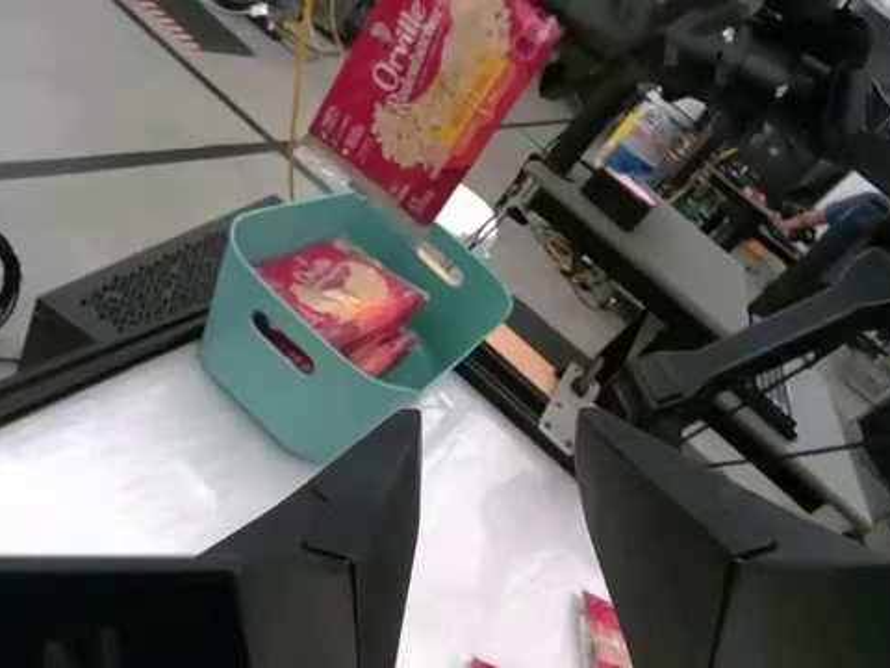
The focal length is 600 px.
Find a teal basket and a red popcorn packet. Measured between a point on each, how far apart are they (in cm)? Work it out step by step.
Teal basket: pixel (319, 409), depth ≈ 42.5 cm
Red popcorn packet: pixel (343, 294), depth ≈ 49.6 cm
Gap across the image ≈ 8.7 cm
Depth gap = 49.6 − 42.5 = 7.1 cm
Distance = √(gap across the image² + depth gap²) = √(8.7² + 7.1²) = 11.2 cm
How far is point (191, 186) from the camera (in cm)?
210.8
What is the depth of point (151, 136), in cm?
218.4
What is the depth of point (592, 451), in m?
0.096
